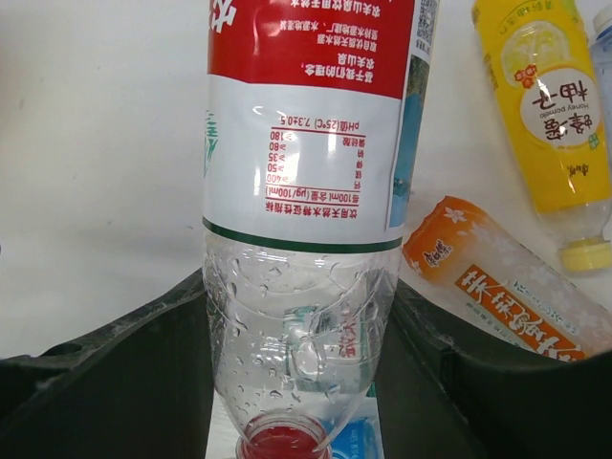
farthest of the spot at pixel x=16, y=341 and the spot at pixel x=471, y=158 ... the spot at pixel x=16, y=341
farthest of the spot at pixel x=535, y=137 and the spot at pixel x=177, y=351 ... the spot at pixel x=535, y=137
measured depth of the spot at pixel x=589, y=267 ... 11 inches
closer to camera (the spot at pixel x=304, y=429 vs the spot at pixel x=128, y=92) ... the spot at pixel x=304, y=429
